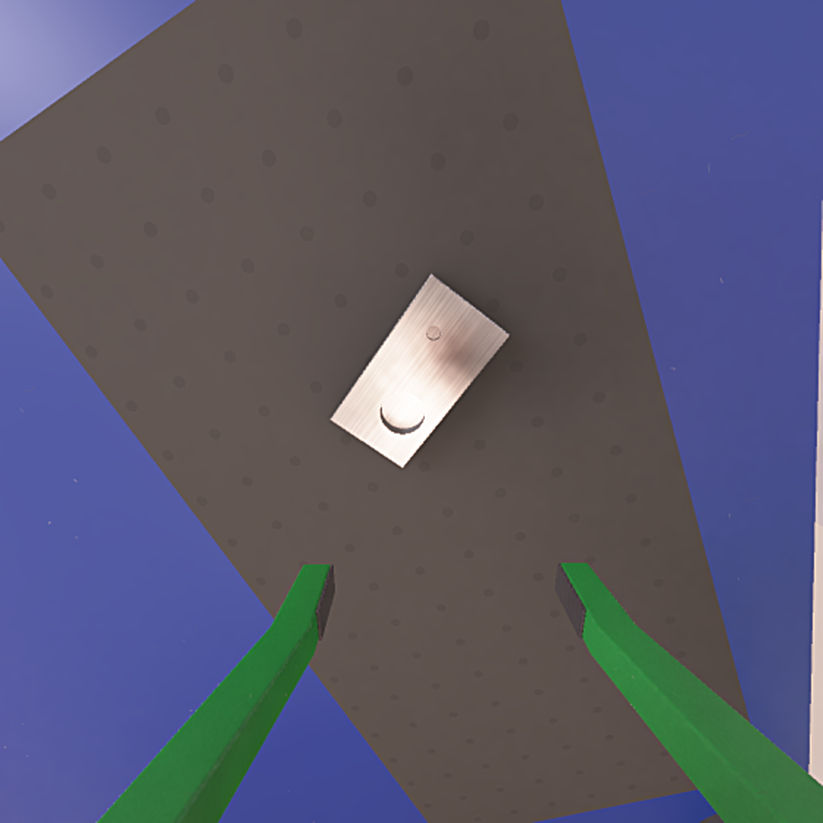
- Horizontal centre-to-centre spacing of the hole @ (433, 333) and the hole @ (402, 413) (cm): 4 cm
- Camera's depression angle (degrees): 70 deg
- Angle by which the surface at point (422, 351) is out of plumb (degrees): 90 deg
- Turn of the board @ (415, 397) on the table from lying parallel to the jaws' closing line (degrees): 53 deg
